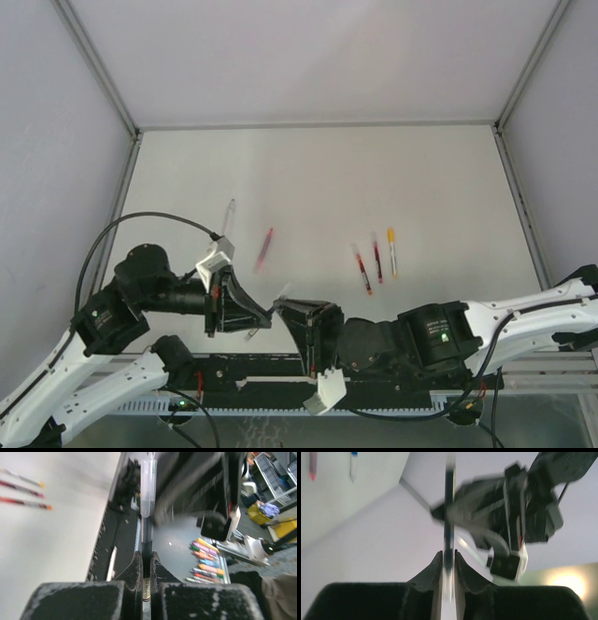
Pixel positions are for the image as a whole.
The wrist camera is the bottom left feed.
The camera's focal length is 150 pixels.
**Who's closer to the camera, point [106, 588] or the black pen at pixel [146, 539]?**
point [106, 588]

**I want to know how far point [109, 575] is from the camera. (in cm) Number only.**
41.3

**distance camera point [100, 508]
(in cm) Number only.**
49.7

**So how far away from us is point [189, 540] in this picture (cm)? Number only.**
64.5

